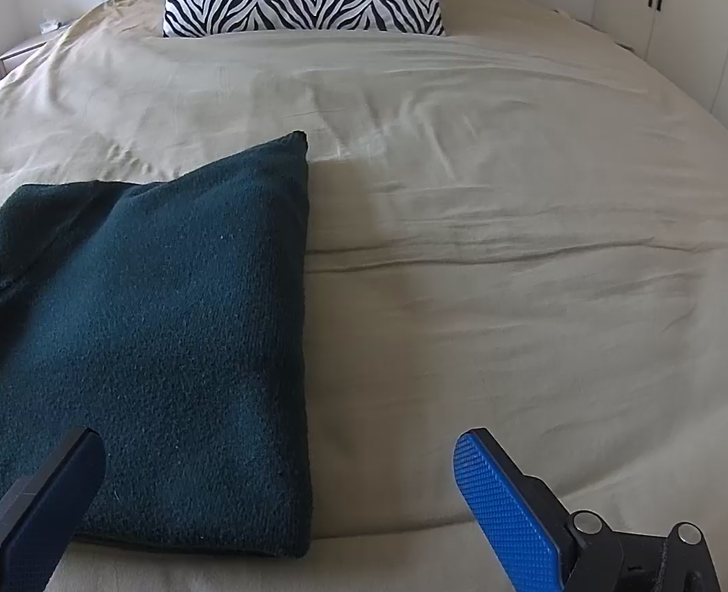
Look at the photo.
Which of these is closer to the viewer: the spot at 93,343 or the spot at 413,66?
the spot at 93,343
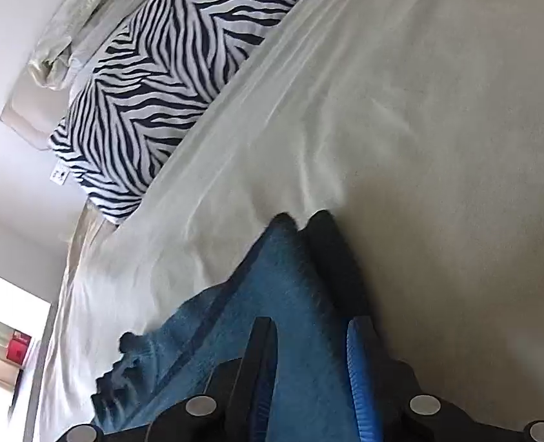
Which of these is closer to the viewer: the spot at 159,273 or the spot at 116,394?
the spot at 116,394
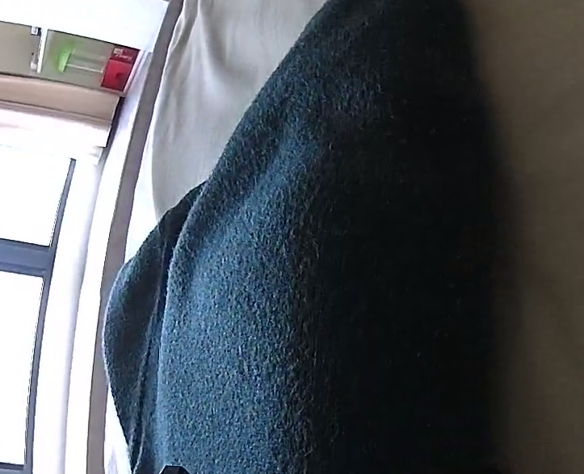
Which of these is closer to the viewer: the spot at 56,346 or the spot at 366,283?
the spot at 366,283
